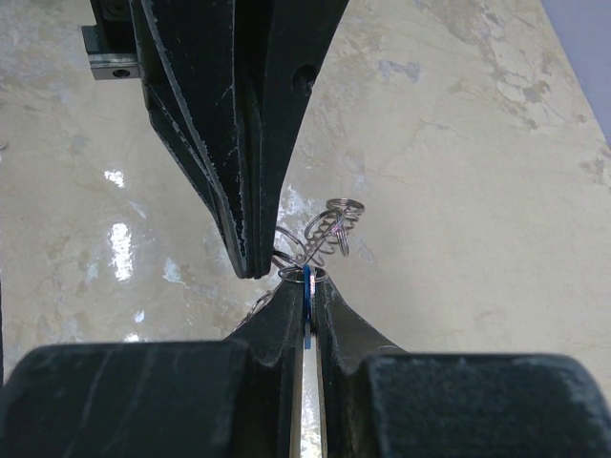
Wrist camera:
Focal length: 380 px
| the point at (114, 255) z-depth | 34.3 cm |
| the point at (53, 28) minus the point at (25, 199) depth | 5.3 cm |
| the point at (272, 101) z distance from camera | 10.8 cm |
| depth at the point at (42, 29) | 39.4 cm |
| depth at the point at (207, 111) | 10.3 cm |
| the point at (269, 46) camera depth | 9.6 cm |
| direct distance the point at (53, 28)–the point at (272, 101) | 43.2 cm |
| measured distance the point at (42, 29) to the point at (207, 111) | 43.0 cm |
